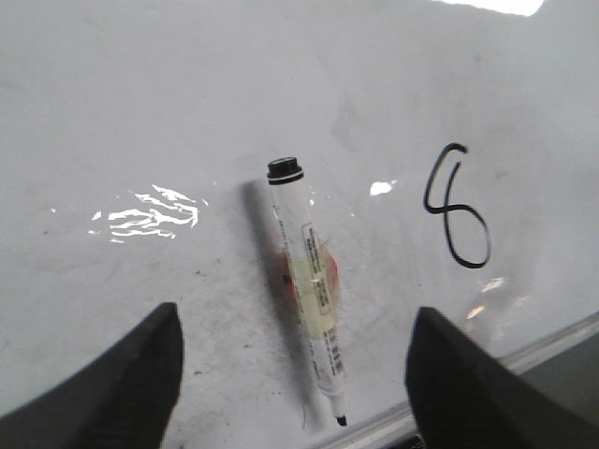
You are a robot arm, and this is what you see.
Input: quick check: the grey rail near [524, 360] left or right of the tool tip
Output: right
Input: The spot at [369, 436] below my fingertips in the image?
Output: yes
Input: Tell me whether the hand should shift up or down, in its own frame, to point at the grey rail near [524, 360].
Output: down
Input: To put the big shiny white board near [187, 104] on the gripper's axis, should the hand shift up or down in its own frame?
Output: up
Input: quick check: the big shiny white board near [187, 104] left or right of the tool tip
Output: left
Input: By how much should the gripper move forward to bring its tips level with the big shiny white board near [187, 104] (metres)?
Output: 0.100
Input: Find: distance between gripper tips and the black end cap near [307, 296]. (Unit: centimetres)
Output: 9.6
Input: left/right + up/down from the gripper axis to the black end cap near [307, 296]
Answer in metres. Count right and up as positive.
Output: (0.005, -0.042)
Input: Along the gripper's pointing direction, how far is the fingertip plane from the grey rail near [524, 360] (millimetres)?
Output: 189
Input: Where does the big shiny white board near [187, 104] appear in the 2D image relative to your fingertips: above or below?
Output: above
